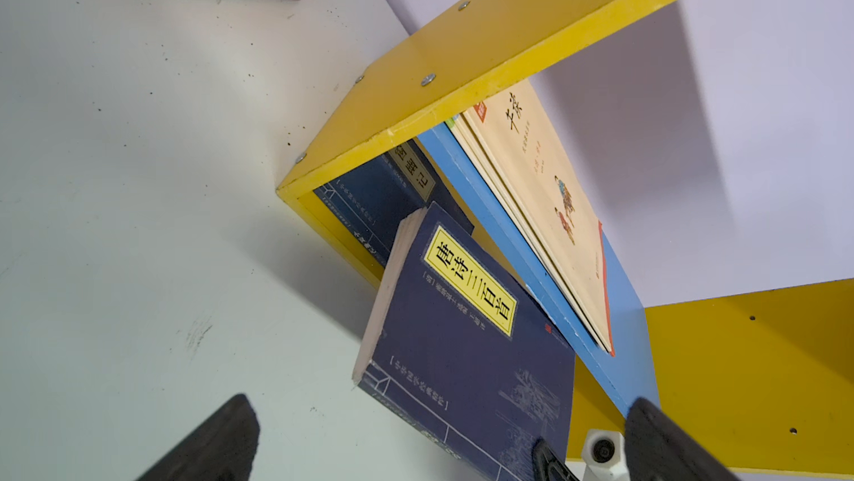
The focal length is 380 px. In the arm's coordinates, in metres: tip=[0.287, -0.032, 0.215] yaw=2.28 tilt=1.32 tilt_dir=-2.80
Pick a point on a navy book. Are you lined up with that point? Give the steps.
Navy book: at (466, 337)
Going straight down, the gripper lands at: (123, 462)
Gap right in the image ≈ 0.127 m
Gap up in the image ≈ 0.066 m
Image right, in the arm's axes = (cos(yaw), sin(yaw)) = (cos(2.28), sin(2.28)) = (-0.651, 0.759)
Image up, in the arm's axes = (-sin(yaw), cos(yaw)) = (-0.759, -0.651)
Move = gap right × image right + gap up × image up = 0.127 × (-0.651, 0.759) + 0.066 × (-0.759, -0.651) = (-0.133, 0.053) m
Goal = tip + move = (0.287, -0.032) + (-0.133, 0.053) = (0.154, 0.021) m
Length of the move = √((-0.133)² + 0.053²) = 0.143 m
Lined up (within 0.02 m)? 0.143 ≥ 0.02, so no
